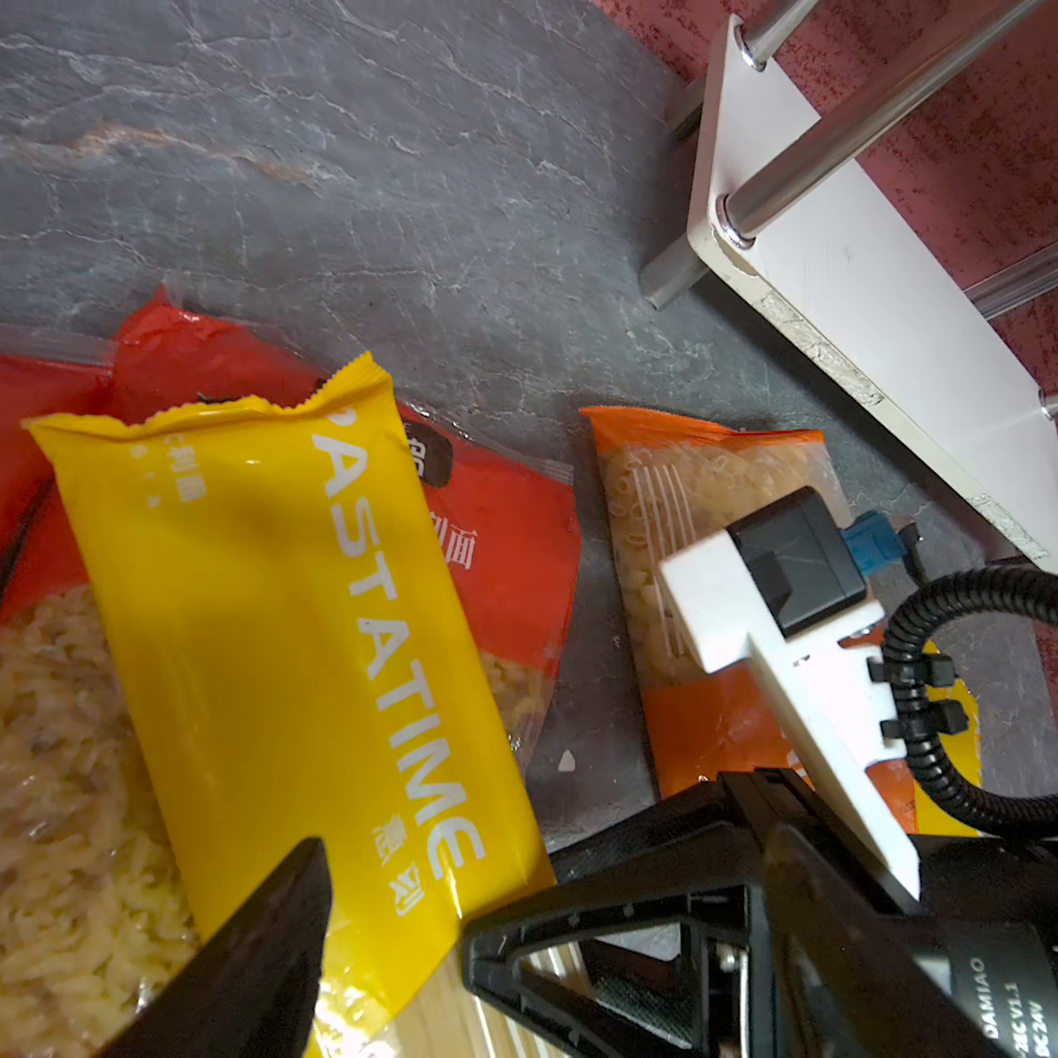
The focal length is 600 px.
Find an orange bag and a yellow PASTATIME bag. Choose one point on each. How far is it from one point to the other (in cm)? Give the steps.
Orange bag: at (686, 475), depth ~ 29.7 cm
Yellow PASTATIME bag: at (316, 718), depth ~ 14.2 cm
Difference across the image ~ 14.1 cm
Depth difference = 29.7 - 14.2 = 15.5 cm
Total distance = sqrt(difference across the image**2 + depth difference**2) = sqrt(14.1**2 + 15.5**2) = 21.0 cm
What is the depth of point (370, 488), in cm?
15.8
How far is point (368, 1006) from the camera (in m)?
0.14
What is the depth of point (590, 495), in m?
0.30
